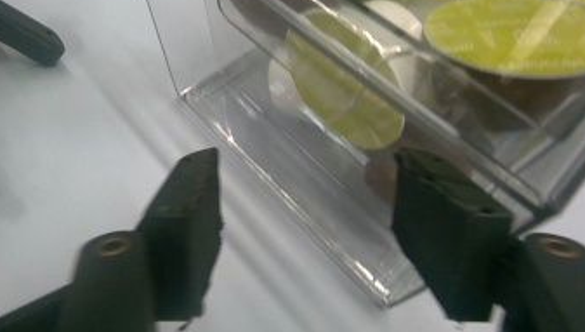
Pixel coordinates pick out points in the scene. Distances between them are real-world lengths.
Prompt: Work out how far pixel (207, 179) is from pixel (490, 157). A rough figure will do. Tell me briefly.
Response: Pixel (207, 179) and pixel (490, 157) are 0.06 metres apart.

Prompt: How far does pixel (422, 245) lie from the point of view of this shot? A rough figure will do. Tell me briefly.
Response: The range from the camera to pixel (422, 245) is 0.09 metres.

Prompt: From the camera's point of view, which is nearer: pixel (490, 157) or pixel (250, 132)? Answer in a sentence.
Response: The nearer to the camera, of pixel (490, 157) and pixel (250, 132), is pixel (490, 157).

